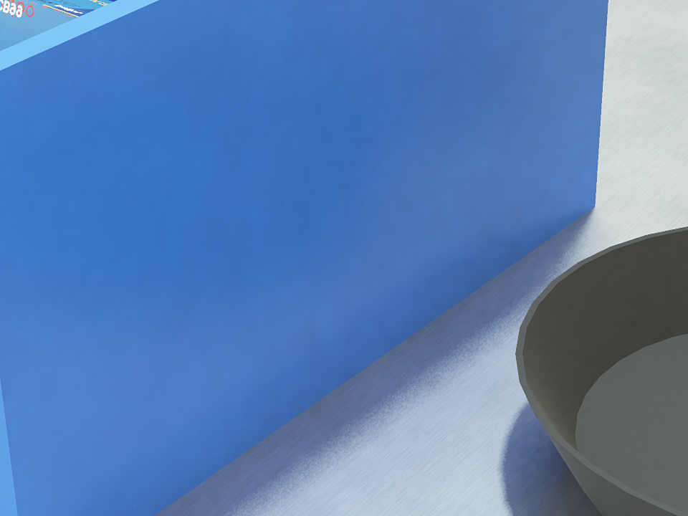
### Checking: how far is point (151,211) from my camera right now?
A) 705 mm
B) 1433 mm
C) 5913 mm
D) 2911 mm
A

### what is distance of point (54,390) to the camera
A) 1424 mm
B) 339 mm
C) 694 mm
C

### Compared with point (636,507), is point (612,29) farther from the camera?
A) Yes
B) No
A

### Estimate the camera's range to point (679,501).
A) 168 mm
B) 766 mm
C) 462 mm
D) 278 mm
B

### Could you estimate how far point (160,360) is from the camera?
A) 738 mm
B) 1145 mm
A

### More than 1600 mm between the camera and point (175,414)?
A) Yes
B) No
B

### Please determine how far apart point (54,390) and point (175,414) are.
A) 76 mm
B) 47 mm
A

